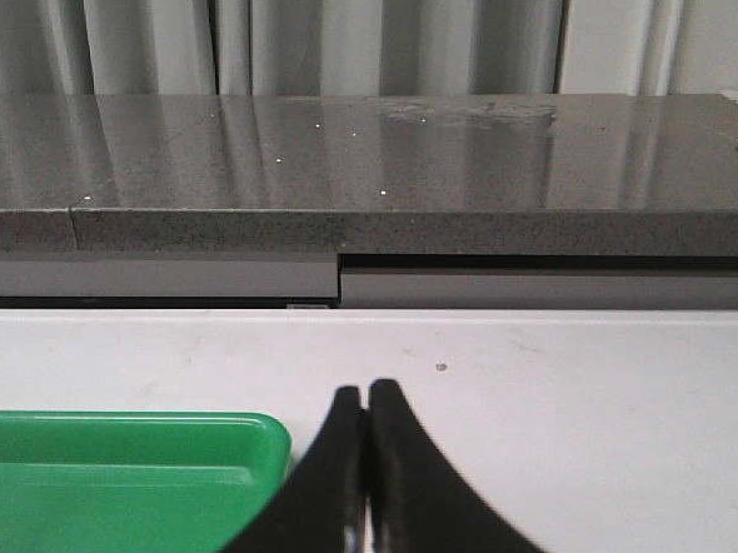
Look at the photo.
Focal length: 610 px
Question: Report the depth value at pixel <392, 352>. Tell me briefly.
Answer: Around 0.504 m.

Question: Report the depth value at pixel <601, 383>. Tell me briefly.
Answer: Around 0.466 m.

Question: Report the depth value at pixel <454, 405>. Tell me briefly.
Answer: Around 0.440 m.

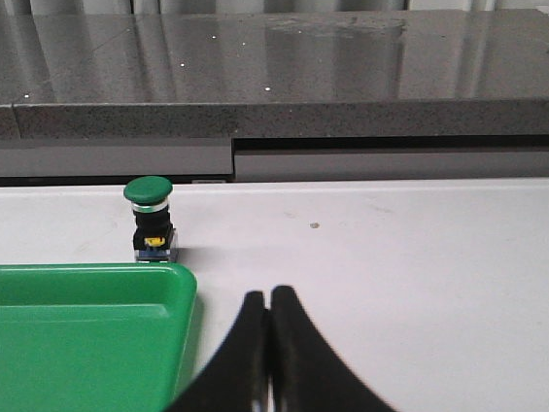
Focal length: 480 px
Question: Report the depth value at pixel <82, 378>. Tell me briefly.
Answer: Around 0.316 m.

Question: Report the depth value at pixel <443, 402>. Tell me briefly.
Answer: Around 0.304 m.

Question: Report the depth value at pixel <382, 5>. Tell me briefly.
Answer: Around 1.069 m.

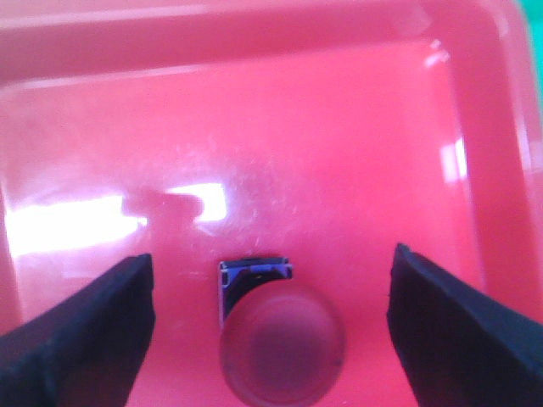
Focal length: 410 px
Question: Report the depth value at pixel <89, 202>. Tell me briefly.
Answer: Around 0.179 m.

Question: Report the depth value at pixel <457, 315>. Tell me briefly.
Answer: Around 0.080 m.

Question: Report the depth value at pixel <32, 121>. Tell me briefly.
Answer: Around 0.175 m.

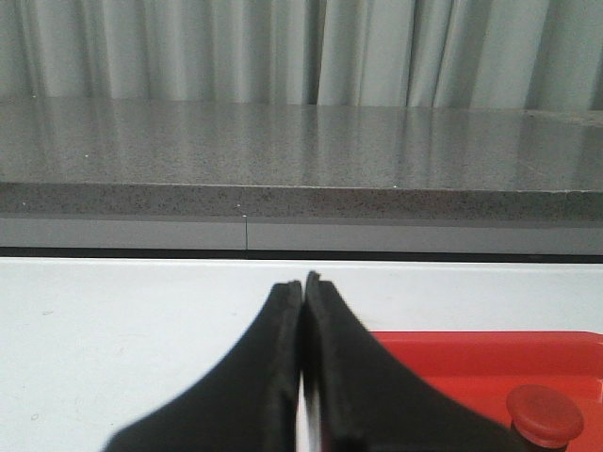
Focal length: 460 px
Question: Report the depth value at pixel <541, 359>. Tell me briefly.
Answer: Around 0.387 m.

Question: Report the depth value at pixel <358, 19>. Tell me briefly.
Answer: Around 1.089 m.

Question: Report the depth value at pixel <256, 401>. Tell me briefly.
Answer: Around 0.067 m.

